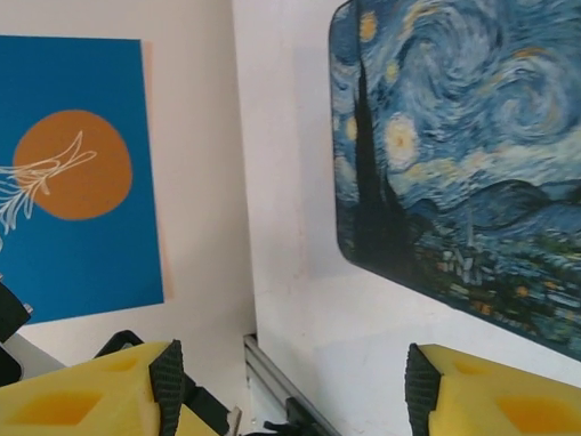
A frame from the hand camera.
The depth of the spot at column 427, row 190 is 16.9 cm.
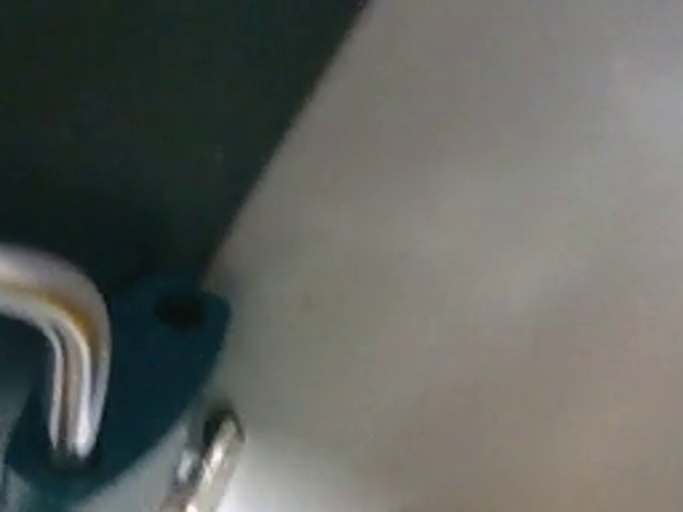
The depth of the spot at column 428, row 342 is 8.3 cm.
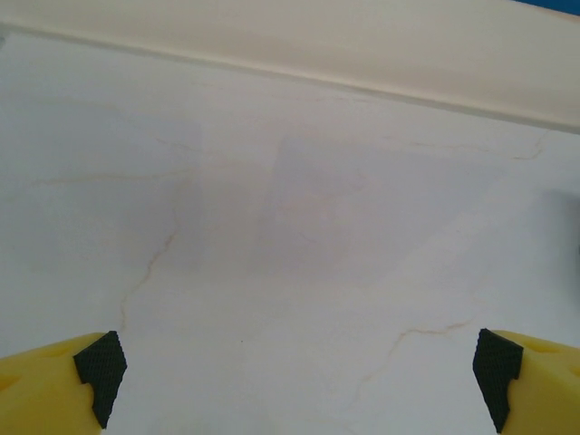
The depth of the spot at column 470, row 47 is 41.9 cm.
